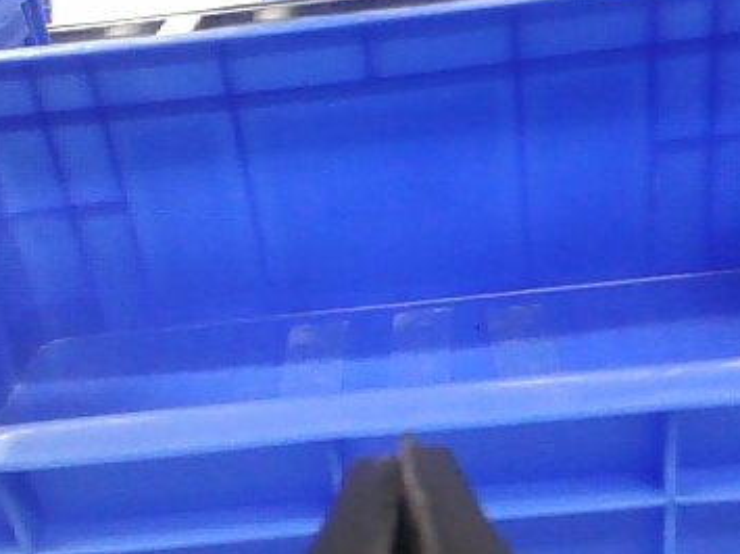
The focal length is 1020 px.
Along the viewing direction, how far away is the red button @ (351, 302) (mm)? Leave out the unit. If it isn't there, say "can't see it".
can't see it
How far is it from the like blue box @ (138, 436) over to the spot at (422, 111) (mm)? Leave out the unit. If it isn't there, say "can't see it".
316
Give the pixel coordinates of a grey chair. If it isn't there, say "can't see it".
can't see it
